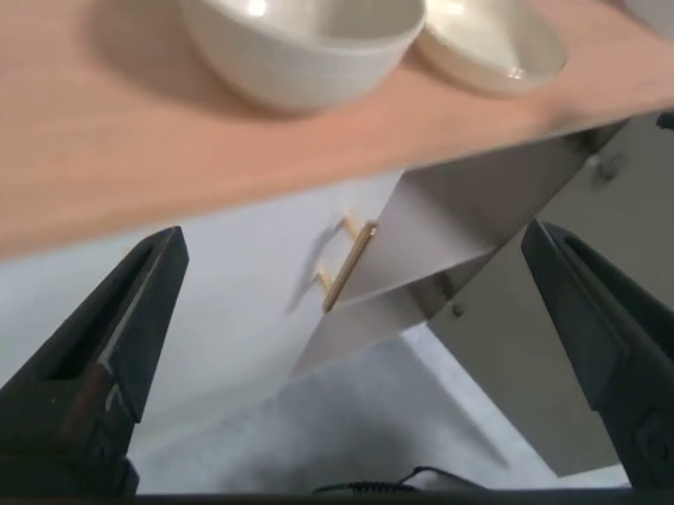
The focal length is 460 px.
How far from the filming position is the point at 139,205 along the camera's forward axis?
16.9 centimetres

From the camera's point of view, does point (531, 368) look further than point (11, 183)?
Yes

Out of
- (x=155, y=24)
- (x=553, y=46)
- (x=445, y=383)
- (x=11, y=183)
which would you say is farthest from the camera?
(x=445, y=383)

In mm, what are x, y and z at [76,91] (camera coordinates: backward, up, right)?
(-193, 70, -113)

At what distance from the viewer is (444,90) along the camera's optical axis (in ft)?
0.930

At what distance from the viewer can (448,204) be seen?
0.817m

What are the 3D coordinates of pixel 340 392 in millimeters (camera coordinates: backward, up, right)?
(-999, -306, 7)

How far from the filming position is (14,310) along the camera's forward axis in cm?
20.2

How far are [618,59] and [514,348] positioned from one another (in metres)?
0.576

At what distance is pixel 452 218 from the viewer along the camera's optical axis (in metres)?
0.801

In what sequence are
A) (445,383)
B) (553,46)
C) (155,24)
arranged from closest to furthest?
1. (155,24)
2. (553,46)
3. (445,383)

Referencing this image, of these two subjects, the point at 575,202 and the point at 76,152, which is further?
the point at 575,202

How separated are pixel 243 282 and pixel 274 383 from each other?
441 millimetres

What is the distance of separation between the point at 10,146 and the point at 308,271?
264 millimetres

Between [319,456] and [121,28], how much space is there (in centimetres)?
86.8

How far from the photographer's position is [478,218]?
818 mm

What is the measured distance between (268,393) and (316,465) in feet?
0.720

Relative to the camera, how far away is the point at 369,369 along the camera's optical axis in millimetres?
1048

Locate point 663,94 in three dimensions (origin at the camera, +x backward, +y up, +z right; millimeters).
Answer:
(-393, 134, 276)

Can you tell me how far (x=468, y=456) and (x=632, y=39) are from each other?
862 mm

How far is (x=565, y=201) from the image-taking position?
26.52 inches

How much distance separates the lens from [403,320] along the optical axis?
39.23 inches

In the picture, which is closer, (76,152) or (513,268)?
(76,152)
